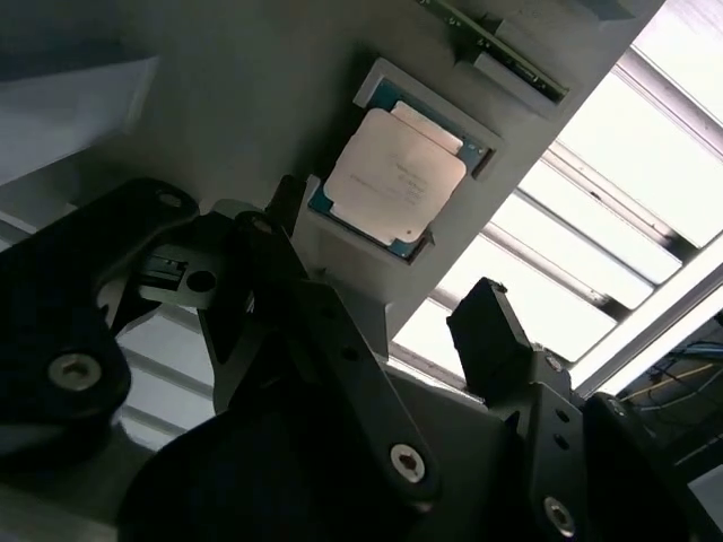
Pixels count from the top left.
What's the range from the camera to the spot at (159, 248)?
Estimated at 3.7 in.

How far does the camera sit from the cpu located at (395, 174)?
Approximately 6.5 in.

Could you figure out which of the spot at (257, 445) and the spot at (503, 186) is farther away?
It's the spot at (503, 186).

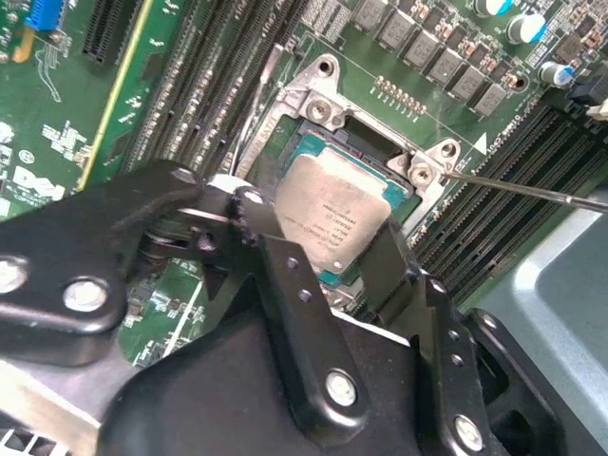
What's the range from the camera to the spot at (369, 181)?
Estimated at 5.7 in.

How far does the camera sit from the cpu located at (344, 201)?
Approximately 5.7 in.

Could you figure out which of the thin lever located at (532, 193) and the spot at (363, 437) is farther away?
It's the thin lever located at (532, 193).

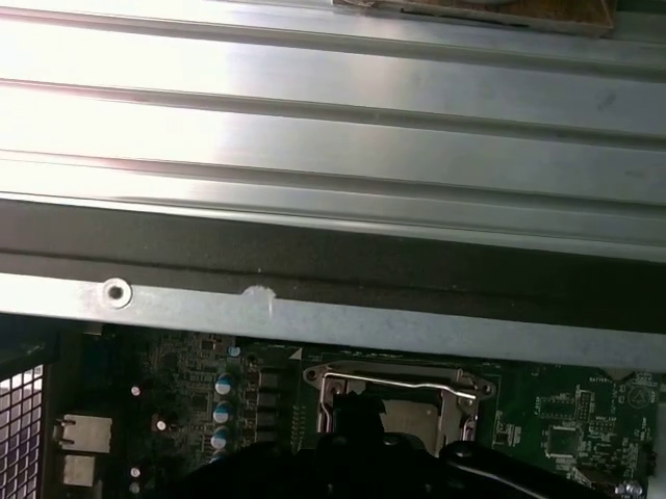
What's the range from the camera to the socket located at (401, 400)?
Estimated at 8.5 in.

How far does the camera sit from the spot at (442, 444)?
Approximately 8.5 in.

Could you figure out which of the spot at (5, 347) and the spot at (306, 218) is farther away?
It's the spot at (306, 218).

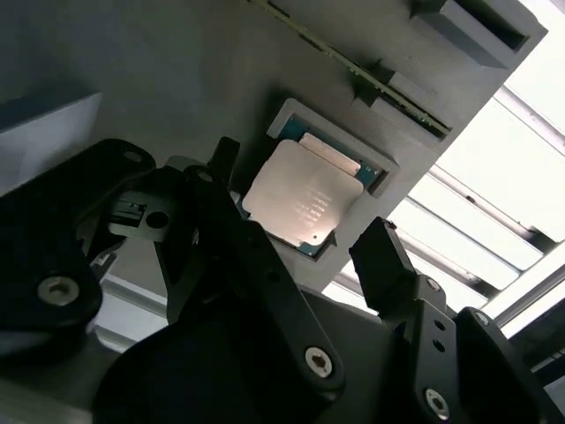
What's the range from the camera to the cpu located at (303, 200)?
Estimated at 6.1 in.

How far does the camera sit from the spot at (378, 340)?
Approximately 3.3 in.

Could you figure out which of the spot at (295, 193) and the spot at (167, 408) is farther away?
It's the spot at (295, 193).

